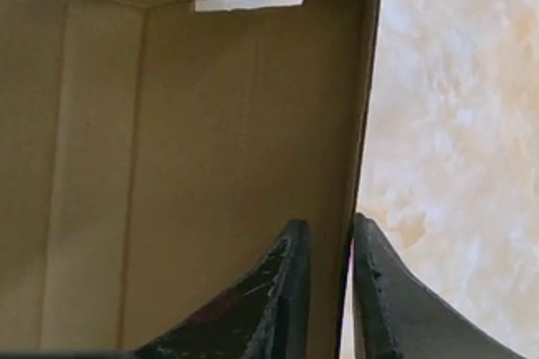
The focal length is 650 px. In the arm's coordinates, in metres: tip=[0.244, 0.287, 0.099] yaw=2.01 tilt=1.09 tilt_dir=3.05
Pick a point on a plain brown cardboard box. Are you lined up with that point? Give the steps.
Plain brown cardboard box: at (58, 162)
Where the gripper would land if lowered vertically: (328, 231)
Offset right in the picture ~ -0.031 m
Offset up in the picture ~ 0.014 m
Picture right, in the arm's axes = (cos(yaw), sin(yaw)) = (cos(2.01), sin(2.01)) = (-0.425, 0.905)
Picture up, in the arm's axes = (-sin(yaw), cos(yaw)) = (-0.905, -0.425)
Move = offset right * picture right + offset up * picture up = -0.031 * (-0.425, 0.905) + 0.014 * (-0.905, -0.425) = (0.001, -0.034) m
Goal = tip + move = (0.244, 0.287) + (0.001, -0.034) = (0.245, 0.253) m
Distance to move = sqrt(0.001**2 + (-0.034)**2) = 0.034 m
Lined up (within 0.02 m)? 0.034 >= 0.02, so no
